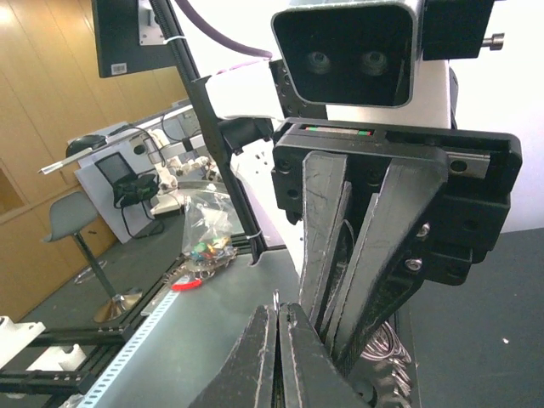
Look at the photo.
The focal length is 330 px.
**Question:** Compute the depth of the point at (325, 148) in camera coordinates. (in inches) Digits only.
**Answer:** 5.3

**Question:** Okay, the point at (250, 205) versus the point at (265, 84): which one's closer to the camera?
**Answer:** point at (265, 84)

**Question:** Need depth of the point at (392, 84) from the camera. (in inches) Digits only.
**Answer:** 4.2

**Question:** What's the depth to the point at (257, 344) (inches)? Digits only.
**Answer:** 2.8

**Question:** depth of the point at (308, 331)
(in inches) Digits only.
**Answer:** 3.0

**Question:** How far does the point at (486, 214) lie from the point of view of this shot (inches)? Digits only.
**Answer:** 5.2

